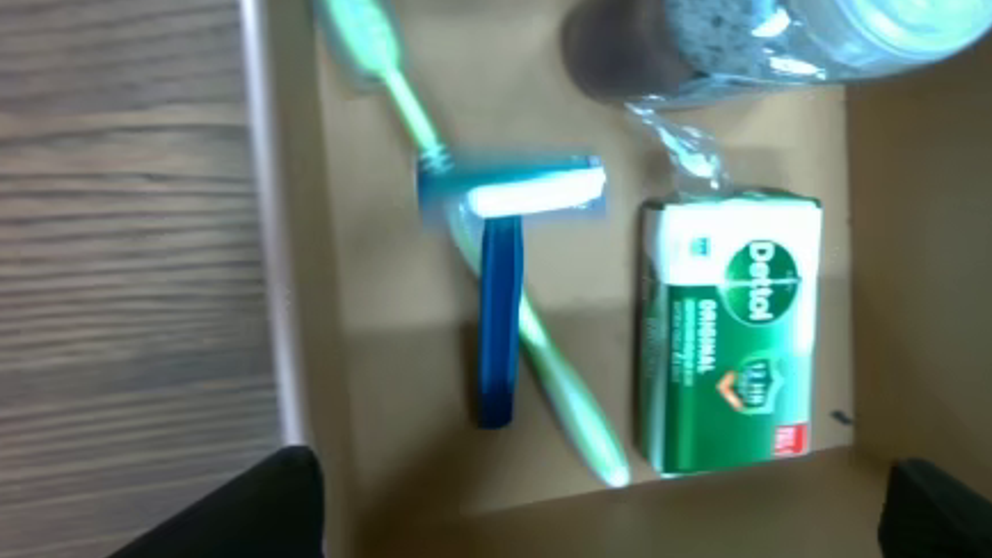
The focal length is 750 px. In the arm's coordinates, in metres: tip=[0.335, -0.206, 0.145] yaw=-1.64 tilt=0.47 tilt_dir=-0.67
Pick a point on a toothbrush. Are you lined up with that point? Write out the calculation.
Toothbrush: at (348, 1)
Where the gripper would land: (476, 296)
Error right in the image ≈ -0.037 m
Error up in the image ≈ 0.090 m
Image right, in the arm's axes = (cos(yaw), sin(yaw)) = (cos(-1.64), sin(-1.64)) = (-0.069, -0.998)
Image up, in the arm's axes = (-sin(yaw), cos(yaw)) = (0.998, -0.069)
Move = error right × image right + error up × image up = -0.037 × (-0.069, -0.998) + 0.090 × (0.998, -0.069) = (0.092, 0.031) m
Target = tip + move = (0.335, -0.206) + (0.092, 0.031) = (0.427, -0.175) m
Length of the move = √(0.092² + 0.031²) = 0.097 m
Lined up (within 0.02 m)? 0.097 ≥ 0.02, so no
